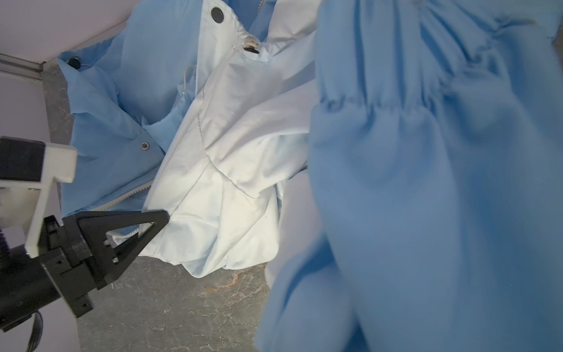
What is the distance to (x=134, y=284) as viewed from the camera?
502mm

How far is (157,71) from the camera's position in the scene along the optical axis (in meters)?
0.397

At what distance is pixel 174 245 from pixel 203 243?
3.5 centimetres

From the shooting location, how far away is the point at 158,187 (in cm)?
27.1

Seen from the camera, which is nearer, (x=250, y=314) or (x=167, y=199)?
(x=167, y=199)

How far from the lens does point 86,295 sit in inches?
8.69

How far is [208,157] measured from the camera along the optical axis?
0.811ft

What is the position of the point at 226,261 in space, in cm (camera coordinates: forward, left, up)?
(31.6, 7.3, -10.9)

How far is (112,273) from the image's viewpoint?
0.240m

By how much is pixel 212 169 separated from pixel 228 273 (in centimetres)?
21.4

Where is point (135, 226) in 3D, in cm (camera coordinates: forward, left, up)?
(26.1, 15.8, -5.1)

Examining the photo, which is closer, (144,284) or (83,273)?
(83,273)

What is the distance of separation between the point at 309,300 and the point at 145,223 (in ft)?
0.683

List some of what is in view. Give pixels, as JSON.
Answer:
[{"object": "blue sleeve", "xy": [447, 211]}]

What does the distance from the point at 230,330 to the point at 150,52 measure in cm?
45.7

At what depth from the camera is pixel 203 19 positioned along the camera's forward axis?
248 millimetres

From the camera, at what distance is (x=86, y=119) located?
1.226ft

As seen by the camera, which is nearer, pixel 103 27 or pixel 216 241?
pixel 216 241
